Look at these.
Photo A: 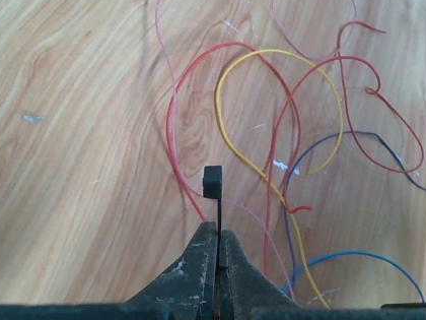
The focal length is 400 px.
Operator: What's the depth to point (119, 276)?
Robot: 19.1 centimeters
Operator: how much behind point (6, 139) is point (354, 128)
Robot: 15.0 centimeters
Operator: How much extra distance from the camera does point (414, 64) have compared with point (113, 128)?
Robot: 20.6 centimeters
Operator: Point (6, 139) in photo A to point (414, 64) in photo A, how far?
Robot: 39.5 centimeters
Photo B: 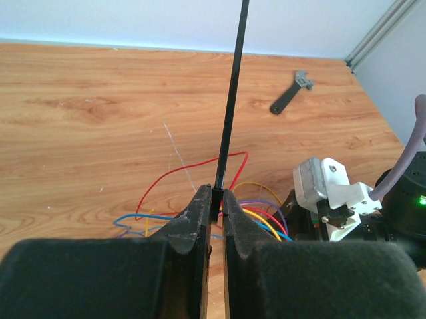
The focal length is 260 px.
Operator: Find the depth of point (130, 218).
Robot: 35.0 centimeters
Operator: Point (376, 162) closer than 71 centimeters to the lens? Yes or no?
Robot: yes
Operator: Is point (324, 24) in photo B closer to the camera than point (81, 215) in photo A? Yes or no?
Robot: no
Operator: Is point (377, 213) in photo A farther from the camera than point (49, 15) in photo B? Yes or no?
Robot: no
